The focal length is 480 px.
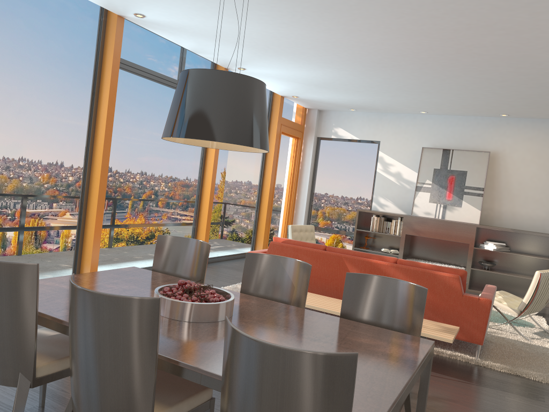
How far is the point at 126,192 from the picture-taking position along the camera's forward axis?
6.16 m

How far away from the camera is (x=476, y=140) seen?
8.85 metres

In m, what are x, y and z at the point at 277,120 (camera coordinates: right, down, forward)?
(0.07, -1.56, 9.16)

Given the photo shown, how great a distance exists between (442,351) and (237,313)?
2.82 m

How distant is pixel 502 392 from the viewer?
3.80m

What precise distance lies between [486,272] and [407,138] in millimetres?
2925

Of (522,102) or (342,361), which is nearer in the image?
(342,361)

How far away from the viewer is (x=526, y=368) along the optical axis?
438cm

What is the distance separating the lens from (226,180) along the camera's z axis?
8184 mm

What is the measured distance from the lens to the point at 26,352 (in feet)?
6.98

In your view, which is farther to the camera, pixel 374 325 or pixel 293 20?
pixel 293 20

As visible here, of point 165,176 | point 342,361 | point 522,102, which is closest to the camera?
point 342,361

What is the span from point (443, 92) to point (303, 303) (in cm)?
545

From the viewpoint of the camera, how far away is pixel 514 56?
522 cm

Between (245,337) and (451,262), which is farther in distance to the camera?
(451,262)

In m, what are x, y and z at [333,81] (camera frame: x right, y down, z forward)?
(0.92, -1.88, 7.46)

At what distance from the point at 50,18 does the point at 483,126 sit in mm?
7328

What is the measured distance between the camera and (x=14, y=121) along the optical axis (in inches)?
185

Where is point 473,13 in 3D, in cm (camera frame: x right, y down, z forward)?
(176, -166, 421)

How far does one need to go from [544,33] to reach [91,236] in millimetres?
5187

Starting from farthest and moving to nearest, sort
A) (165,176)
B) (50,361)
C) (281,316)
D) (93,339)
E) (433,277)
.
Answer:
(165,176) → (433,277) → (281,316) → (50,361) → (93,339)

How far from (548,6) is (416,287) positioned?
279cm

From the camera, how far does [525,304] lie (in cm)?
537
